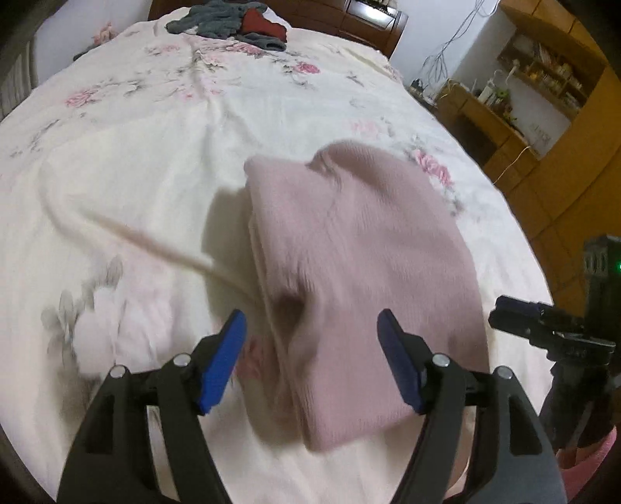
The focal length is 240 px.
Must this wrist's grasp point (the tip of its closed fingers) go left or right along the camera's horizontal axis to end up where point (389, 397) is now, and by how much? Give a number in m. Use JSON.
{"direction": "right", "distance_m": 0.056}

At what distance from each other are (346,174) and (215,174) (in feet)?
0.54

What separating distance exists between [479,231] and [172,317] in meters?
0.51

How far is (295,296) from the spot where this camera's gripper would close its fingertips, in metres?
0.03

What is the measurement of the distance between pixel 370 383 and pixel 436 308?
0.295ft

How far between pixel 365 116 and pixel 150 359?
63.2cm

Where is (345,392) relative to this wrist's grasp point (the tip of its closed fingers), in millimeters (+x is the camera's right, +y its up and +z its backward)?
(22, -52, -3)

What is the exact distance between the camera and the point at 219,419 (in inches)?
5.35

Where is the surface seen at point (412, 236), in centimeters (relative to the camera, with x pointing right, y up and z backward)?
(9.4, 1.8, -20.7)

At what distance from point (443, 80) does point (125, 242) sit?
8.466ft

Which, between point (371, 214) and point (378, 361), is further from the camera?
point (371, 214)

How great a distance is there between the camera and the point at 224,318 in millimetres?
178

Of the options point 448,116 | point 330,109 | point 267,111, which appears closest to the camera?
point 267,111

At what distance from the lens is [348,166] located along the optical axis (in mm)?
236

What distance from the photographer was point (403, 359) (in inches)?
3.12

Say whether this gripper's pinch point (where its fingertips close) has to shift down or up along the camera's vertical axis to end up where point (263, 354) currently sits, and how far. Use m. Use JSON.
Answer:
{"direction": "down", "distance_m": 0.042}

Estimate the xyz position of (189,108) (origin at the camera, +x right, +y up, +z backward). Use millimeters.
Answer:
(-231, 282, -347)

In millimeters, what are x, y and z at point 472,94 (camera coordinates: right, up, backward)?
(1473, 1466, -1406)

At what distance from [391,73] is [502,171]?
1.03m

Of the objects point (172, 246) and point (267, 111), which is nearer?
point (172, 246)

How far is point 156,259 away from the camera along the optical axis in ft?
0.60

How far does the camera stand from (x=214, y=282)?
0.19 metres

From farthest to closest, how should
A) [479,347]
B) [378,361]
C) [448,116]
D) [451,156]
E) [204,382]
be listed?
[448,116]
[451,156]
[479,347]
[378,361]
[204,382]

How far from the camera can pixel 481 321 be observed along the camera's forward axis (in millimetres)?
185

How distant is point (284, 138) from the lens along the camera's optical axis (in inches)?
14.19

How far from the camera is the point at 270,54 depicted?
62.3 centimetres

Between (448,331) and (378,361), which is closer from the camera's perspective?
(378,361)
